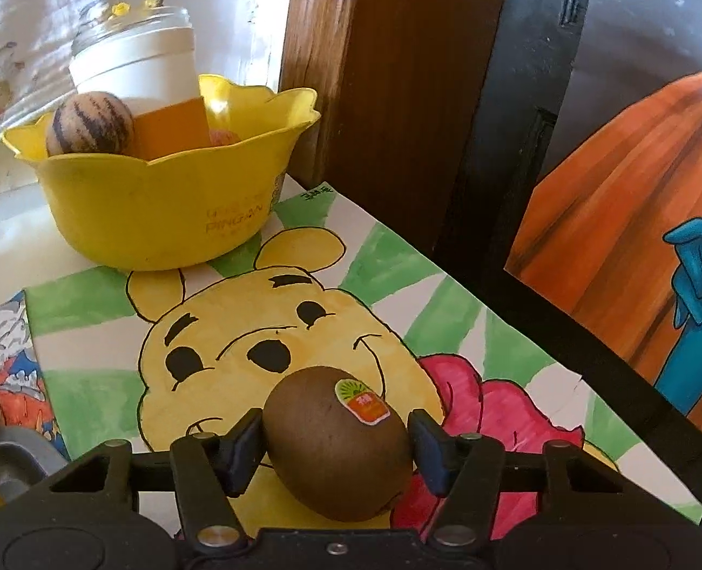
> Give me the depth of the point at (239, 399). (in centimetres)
18.5
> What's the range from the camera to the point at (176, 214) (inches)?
7.8
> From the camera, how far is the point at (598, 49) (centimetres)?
30.6
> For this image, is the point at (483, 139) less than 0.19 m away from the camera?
no
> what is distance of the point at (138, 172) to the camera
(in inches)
6.5
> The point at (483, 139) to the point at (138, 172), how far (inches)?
15.9
